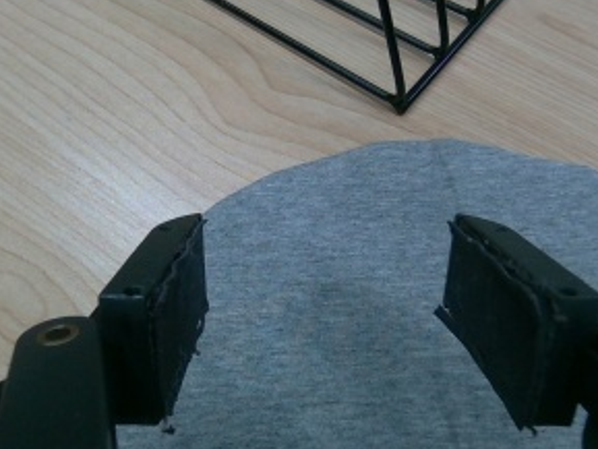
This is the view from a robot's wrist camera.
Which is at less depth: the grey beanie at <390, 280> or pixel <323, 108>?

grey beanie at <390, 280>

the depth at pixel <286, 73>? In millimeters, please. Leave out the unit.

185

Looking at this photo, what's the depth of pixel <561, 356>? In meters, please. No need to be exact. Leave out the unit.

0.07

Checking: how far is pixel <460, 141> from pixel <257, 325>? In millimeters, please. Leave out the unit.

96

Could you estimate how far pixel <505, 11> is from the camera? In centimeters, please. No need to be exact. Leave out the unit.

20

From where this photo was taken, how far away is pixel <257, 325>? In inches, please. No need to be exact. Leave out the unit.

5

